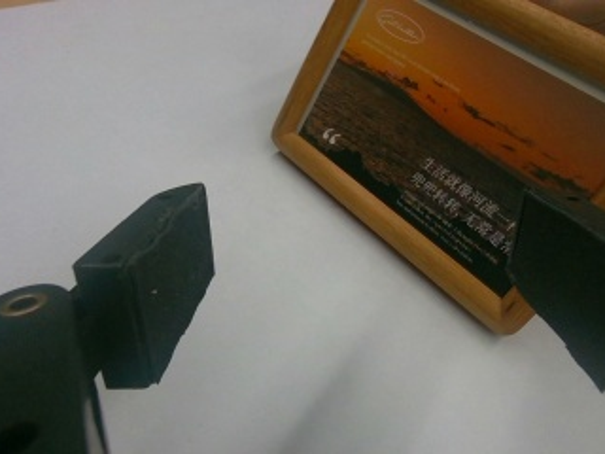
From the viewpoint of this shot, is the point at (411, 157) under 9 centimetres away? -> no
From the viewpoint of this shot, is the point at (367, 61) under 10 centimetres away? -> no
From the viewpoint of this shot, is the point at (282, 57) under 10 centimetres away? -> no
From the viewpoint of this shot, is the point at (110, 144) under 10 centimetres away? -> no
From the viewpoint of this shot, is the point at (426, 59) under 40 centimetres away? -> yes
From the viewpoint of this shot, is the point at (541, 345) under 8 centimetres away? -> no
